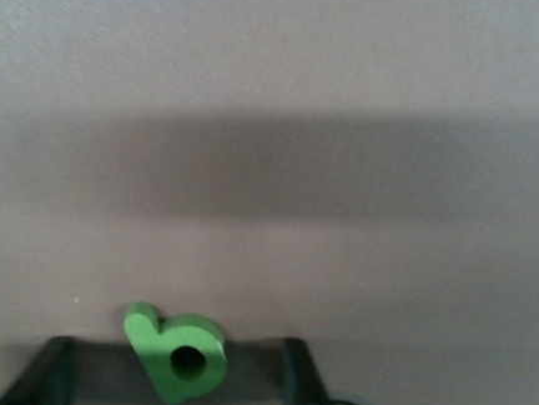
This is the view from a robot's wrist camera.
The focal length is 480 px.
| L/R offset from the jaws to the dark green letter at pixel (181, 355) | 1 mm to the right. |
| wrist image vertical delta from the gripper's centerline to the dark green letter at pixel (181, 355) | 8 mm up. |
